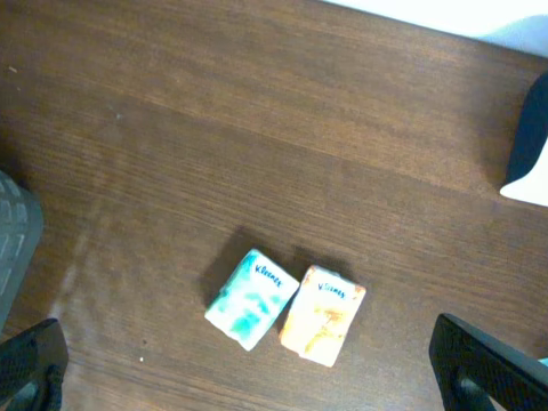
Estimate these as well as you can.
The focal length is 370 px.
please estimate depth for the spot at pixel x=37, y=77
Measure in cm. I'd estimate 37.3 centimetres.
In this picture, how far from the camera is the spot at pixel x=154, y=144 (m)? It's about 0.368 metres away.
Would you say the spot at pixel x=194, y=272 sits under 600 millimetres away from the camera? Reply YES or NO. YES
